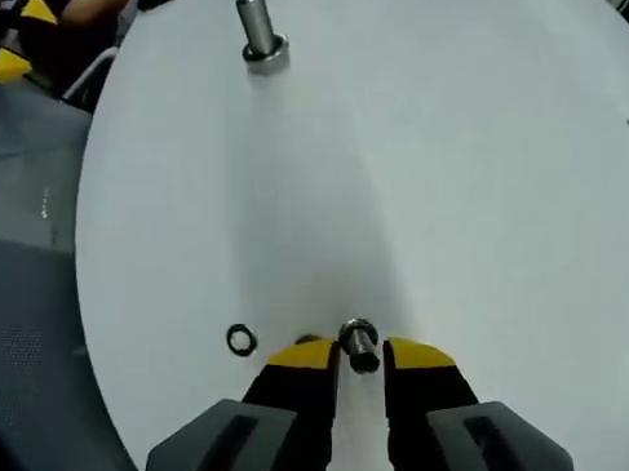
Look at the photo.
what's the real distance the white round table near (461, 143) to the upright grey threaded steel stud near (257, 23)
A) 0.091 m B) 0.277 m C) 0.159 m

C) 0.159 m

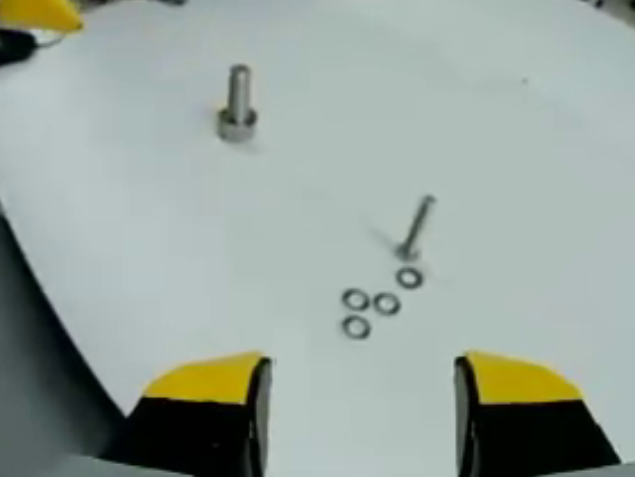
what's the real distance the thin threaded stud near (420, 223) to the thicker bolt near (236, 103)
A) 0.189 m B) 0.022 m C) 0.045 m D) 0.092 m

A) 0.189 m

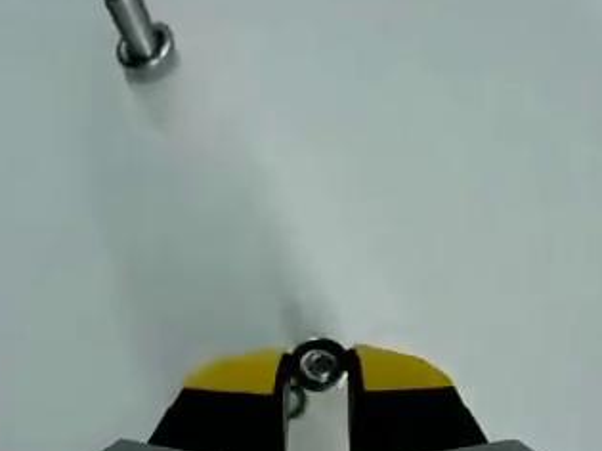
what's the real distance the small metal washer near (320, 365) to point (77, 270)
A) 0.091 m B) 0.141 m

B) 0.141 m

